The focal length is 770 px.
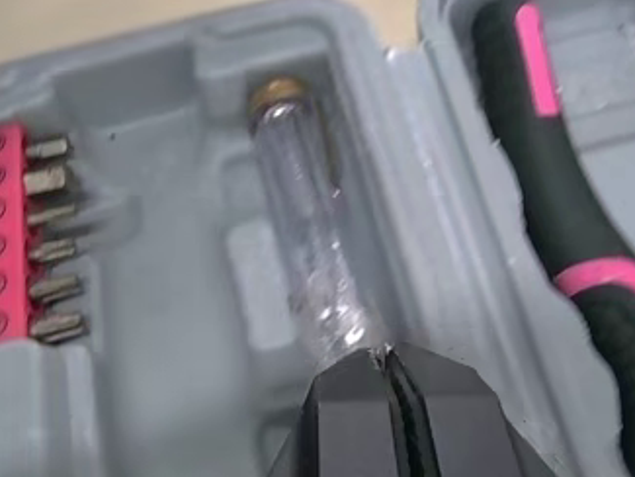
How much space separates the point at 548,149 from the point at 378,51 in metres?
0.036

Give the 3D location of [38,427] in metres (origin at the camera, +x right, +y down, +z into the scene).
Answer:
(-0.043, 0.029, 0.116)

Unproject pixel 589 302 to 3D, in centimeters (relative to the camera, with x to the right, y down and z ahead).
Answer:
(4.2, 1.0, 11.9)

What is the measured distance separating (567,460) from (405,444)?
0.044 m

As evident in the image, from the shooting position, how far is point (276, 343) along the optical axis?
0.419ft

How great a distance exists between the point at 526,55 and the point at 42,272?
0.317 feet

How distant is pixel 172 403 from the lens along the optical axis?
12.8 cm

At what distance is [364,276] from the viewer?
0.432ft

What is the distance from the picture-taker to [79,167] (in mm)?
154

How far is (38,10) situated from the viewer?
193 millimetres

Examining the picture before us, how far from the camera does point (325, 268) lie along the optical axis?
13.3 cm

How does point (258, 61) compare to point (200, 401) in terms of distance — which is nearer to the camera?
point (200, 401)

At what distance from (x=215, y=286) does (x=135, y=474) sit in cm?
3.6

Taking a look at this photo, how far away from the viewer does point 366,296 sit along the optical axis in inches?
5.11

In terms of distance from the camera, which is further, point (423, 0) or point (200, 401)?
point (423, 0)

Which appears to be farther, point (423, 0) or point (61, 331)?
point (423, 0)

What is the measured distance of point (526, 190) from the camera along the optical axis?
13.1 centimetres

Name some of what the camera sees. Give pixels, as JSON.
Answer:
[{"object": "clear driver handle", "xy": [309, 235]}]
